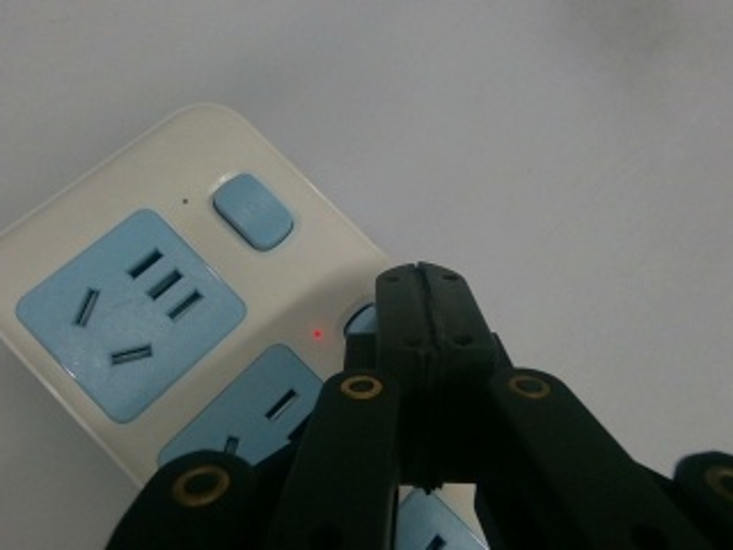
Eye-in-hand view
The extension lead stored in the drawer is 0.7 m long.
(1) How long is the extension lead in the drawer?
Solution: 0.7 m
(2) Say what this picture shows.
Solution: A black gripper is held over a white power strip with blue socket panels and switches on a pale surface.
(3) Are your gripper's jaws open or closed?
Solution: The jaws are closed, with their tips pressed together.
(4) distance camera the matching blue switch at (253, 209)
Reply in plain English.
Solution: Somewhere near 113 millimetres.
(5) How much distance separates the camera from the spot at pixel (676, 166)? Reply in plain English.
Solution: Its depth is about 176 millimetres.
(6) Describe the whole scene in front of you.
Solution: A white power strip with blue outlet panels and blue switches lies at an angle on a plain, pale surface. Your dark gripper reaches in from the bottom and covers part of it. The rest of the surface in view is empty.
(7) The spot at pixel (10, 221) closer than 60 millimetres to the lens?
Solution: no
(8) how much behind the spot at pixel (10, 200) is the spot at pixel (379, 92)
Reply in plain English.
Solution: About 29 millimetres further away.
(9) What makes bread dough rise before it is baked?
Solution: Gas produced by yeast
